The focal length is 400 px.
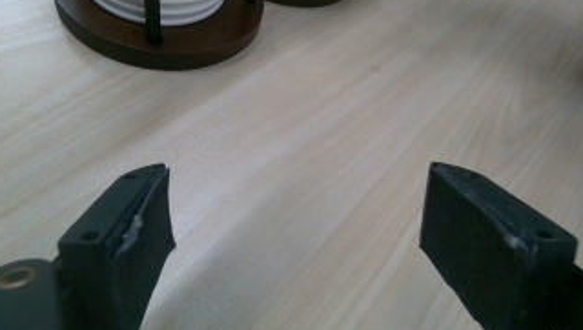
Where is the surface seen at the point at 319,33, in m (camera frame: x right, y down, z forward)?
(0.016, -0.078, 0.236)

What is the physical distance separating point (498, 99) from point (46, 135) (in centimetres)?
24.6

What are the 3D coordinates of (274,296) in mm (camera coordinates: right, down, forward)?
(-6, 46, 138)

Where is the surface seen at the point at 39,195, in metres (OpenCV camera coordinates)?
(-0.089, 0.011, 0.133)

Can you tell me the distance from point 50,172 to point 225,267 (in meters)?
0.073

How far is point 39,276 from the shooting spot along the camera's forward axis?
58 millimetres

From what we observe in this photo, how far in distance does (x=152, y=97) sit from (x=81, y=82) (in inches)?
1.22

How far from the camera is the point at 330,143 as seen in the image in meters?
0.188

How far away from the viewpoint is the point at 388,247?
165 millimetres

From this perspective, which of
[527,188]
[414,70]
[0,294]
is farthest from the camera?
[414,70]

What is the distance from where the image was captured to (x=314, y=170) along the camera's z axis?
17.6 cm

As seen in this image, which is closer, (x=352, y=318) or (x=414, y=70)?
(x=352, y=318)

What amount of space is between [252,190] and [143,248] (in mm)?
86

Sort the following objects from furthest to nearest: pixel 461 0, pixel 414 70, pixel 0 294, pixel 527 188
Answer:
1. pixel 461 0
2. pixel 414 70
3. pixel 527 188
4. pixel 0 294

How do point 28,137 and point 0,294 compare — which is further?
point 28,137

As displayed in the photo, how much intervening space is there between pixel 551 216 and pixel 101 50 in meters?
0.230

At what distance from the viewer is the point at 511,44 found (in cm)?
29.7

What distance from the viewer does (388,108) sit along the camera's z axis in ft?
0.704

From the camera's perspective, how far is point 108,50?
0.174 meters

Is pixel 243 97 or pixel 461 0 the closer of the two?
pixel 243 97

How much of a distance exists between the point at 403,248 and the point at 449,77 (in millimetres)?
130

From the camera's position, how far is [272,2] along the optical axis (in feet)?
0.784

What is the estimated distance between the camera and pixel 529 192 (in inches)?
8.24
